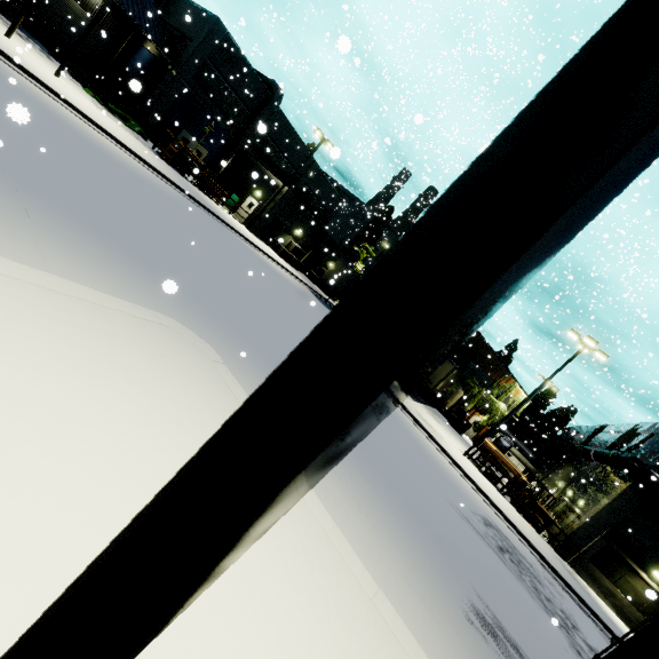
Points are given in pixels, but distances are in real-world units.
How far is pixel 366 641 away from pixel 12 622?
3346 millimetres

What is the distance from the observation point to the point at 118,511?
291 cm

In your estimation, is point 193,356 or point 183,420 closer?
point 183,420

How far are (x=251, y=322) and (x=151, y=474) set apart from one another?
26.4ft

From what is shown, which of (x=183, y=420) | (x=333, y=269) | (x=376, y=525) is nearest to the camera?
(x=183, y=420)

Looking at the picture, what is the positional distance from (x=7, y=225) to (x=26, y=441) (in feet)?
14.4

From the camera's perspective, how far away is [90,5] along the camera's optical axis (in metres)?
28.7

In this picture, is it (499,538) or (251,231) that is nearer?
(499,538)

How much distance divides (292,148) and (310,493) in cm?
4018

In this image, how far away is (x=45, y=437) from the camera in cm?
296

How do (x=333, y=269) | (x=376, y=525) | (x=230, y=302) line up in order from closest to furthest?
(x=376, y=525), (x=230, y=302), (x=333, y=269)

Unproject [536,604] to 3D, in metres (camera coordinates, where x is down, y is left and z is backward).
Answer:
(8.11, -6.07, -10.46)

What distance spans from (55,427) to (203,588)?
312 cm

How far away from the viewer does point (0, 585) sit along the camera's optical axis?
2029mm

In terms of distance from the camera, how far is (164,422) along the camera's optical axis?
13.7ft

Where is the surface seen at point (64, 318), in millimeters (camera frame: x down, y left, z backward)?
(-123, 3137, -4339)

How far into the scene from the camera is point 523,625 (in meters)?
8.43

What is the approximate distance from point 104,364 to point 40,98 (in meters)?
15.0

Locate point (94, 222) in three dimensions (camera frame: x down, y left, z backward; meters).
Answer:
(-2.35, 5.19, -8.17)

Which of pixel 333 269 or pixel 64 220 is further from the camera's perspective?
pixel 333 269

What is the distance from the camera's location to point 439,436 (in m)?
21.3

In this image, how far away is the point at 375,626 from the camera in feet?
13.5

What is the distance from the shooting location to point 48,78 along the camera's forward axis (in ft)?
54.3
